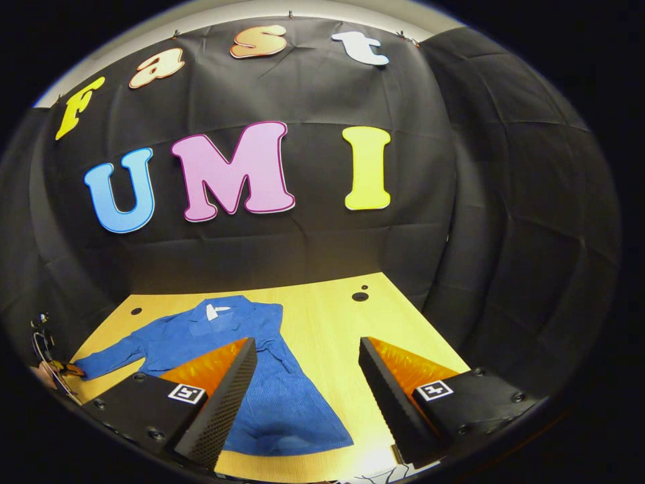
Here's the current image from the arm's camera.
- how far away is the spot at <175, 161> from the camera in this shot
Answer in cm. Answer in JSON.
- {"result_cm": 49.4}
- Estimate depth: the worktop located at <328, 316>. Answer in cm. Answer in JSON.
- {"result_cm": 59.4}
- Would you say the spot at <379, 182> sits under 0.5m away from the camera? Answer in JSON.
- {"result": false}
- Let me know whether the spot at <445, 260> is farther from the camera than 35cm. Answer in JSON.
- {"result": true}
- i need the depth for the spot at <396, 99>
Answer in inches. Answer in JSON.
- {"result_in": 22.0}
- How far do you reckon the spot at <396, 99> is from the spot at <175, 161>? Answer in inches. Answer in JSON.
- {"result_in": 30.3}
